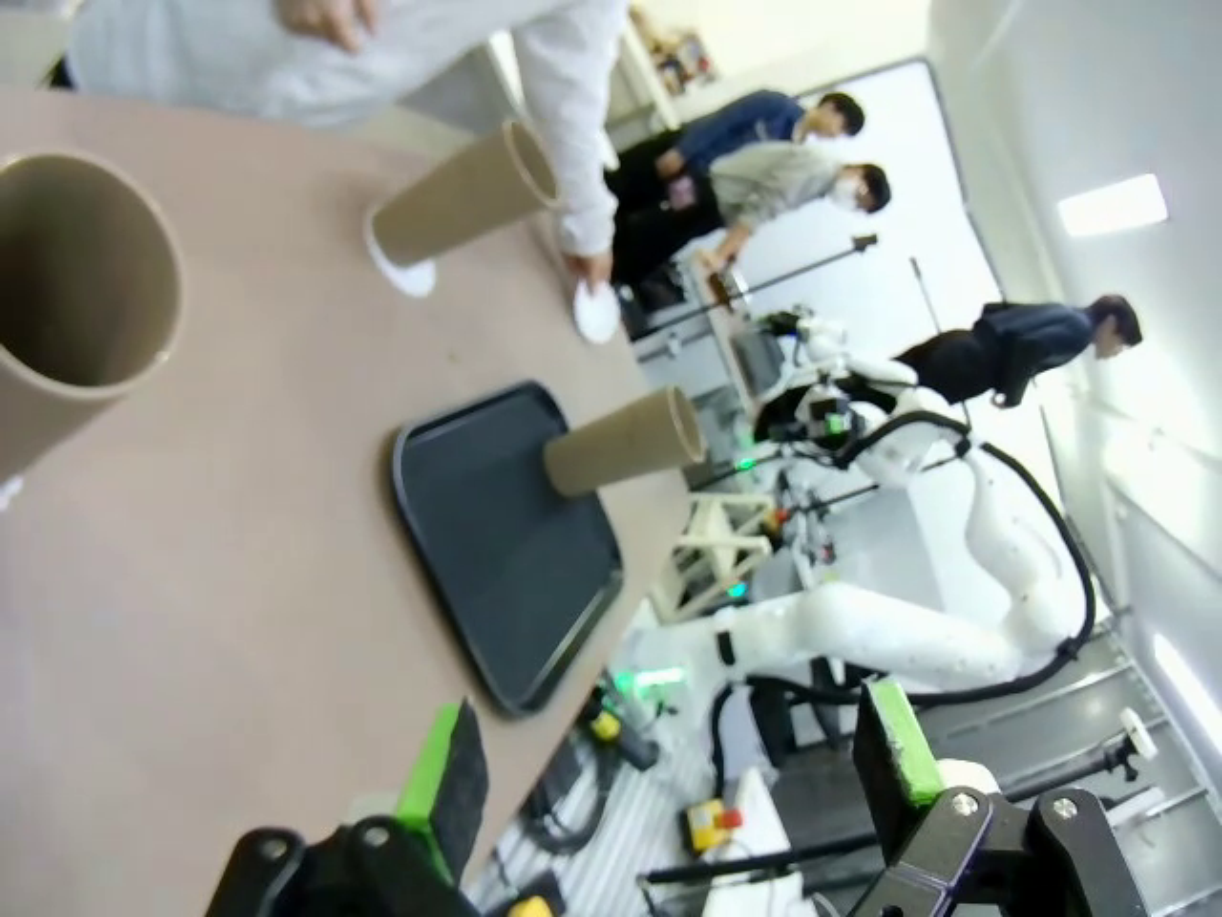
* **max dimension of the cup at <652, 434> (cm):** 17.0
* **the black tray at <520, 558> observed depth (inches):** 25.4
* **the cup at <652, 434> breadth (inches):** 2.7
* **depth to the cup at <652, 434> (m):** 0.698
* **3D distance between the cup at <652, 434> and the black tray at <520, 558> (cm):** 18.0
